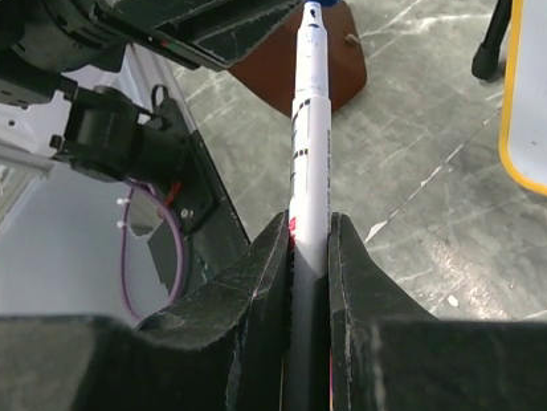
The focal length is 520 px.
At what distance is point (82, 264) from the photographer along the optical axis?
0.732 m

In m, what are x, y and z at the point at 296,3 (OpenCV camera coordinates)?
(0.008, -0.069, 0.172)

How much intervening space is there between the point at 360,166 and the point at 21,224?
0.680 meters

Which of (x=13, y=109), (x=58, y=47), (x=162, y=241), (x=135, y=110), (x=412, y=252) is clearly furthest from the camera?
(x=162, y=241)

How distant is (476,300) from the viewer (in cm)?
34.8

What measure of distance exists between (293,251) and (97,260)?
63.2 centimetres

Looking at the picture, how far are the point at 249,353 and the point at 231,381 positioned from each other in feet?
0.039

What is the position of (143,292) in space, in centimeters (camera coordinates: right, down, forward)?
(-14.5, 9.7, 61.8)

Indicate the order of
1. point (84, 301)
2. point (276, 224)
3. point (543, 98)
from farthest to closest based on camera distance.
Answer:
1. point (84, 301)
2. point (543, 98)
3. point (276, 224)

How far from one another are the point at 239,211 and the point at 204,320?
463 millimetres

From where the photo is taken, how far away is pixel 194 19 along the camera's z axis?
19.4 cm

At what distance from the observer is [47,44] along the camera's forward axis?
0.868ft

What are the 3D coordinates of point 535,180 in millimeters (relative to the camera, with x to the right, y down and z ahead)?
(164, -15, 310)

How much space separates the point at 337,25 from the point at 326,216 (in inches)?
14.26

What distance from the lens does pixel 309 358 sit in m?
0.109

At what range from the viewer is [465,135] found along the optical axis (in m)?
0.379

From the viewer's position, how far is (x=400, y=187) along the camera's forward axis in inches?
16.17

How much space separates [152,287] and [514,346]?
60.0 centimetres

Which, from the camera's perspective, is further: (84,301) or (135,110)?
(84,301)

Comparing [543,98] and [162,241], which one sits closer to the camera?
[543,98]

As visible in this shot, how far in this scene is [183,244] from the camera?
0.576m

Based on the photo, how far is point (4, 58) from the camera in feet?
0.950

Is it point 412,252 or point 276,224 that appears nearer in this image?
point 276,224
